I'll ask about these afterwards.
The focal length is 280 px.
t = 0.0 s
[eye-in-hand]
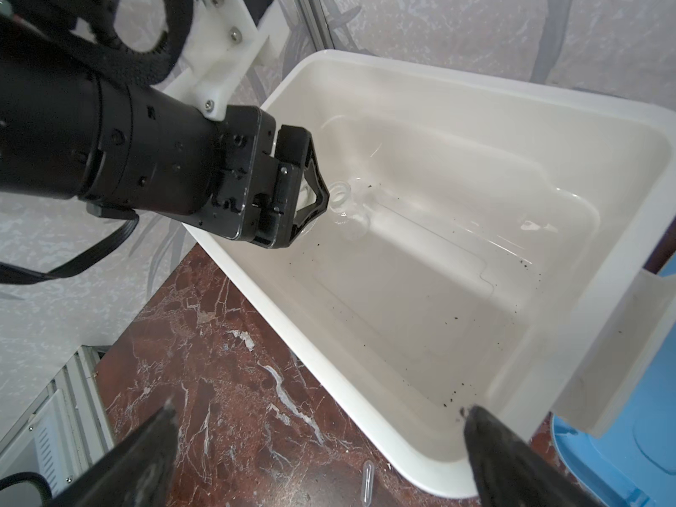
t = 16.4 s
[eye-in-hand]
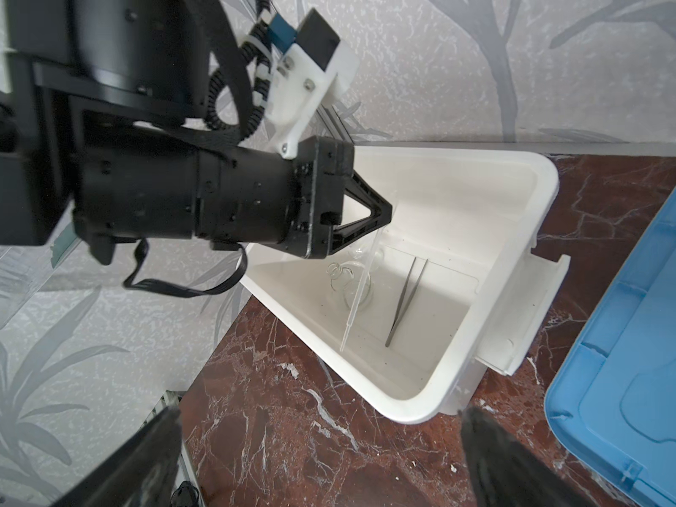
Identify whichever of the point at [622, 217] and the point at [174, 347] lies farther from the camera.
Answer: The point at [174, 347].
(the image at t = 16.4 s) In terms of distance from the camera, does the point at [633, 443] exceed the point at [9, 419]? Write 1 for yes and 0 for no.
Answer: 0
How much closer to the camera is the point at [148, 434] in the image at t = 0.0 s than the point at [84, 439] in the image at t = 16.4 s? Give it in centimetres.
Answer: 47.3 centimeters.
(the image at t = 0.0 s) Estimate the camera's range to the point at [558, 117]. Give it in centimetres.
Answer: 20.4 centimeters.
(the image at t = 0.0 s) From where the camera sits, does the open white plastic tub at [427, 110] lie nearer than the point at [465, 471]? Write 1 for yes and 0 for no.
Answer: 0
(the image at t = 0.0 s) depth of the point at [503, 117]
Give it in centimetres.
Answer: 23.0 centimeters.
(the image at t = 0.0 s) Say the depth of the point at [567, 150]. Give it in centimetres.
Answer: 21.6 centimeters.
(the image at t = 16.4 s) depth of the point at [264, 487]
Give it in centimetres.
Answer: 40.8 centimeters.
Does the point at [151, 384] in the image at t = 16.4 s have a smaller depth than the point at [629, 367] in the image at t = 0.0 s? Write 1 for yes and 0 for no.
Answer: 0
